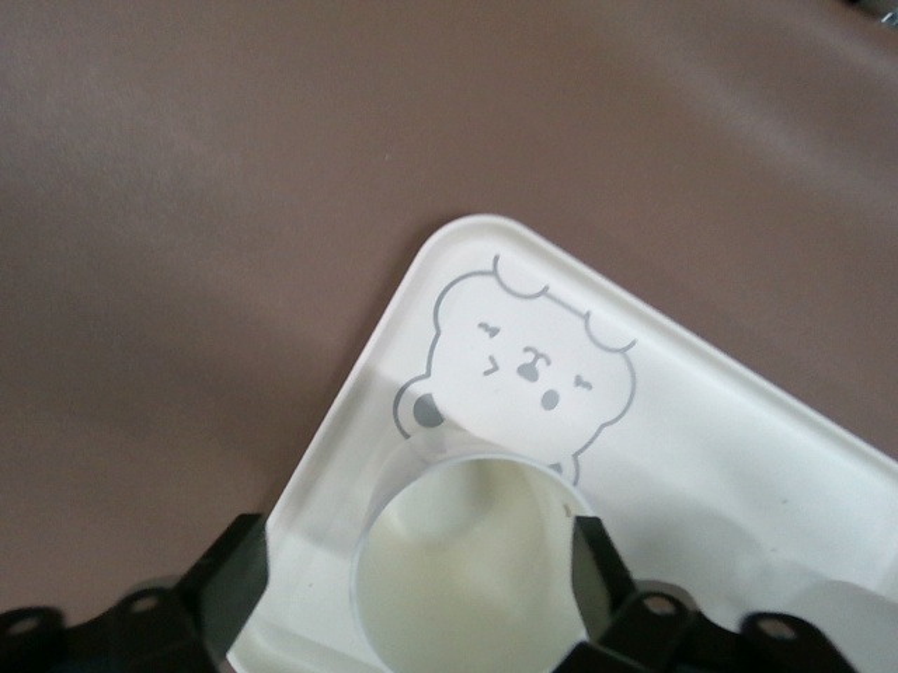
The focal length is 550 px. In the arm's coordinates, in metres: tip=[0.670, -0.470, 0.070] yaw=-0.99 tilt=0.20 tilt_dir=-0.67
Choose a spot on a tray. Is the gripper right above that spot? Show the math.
Tray: at (731, 494)
Spot straight below the gripper: (399, 484)
Gap right in the image ≈ 0.163 m
Gap up in the image ≈ -0.019 m
Image right, in the arm's axes = (cos(yaw), sin(yaw)) = (cos(-0.99), sin(-0.99)) = (0.549, -0.836)
Image up, in the arm's axes = (-sin(yaw), cos(yaw)) = (0.836, 0.549)
Move = gap right × image right + gap up × image up = 0.163 × (0.549, -0.836) + (-0.019) × (0.836, 0.549) = (0.074, -0.147) m
Goal = tip + move = (0.670, -0.470) + (0.074, -0.147) = (0.744, -0.617) m
Length of the move = √(0.074² + (-0.147)²) = 0.165 m
Lined up (within 0.02 m)? 0.165 ≥ 0.02, so no
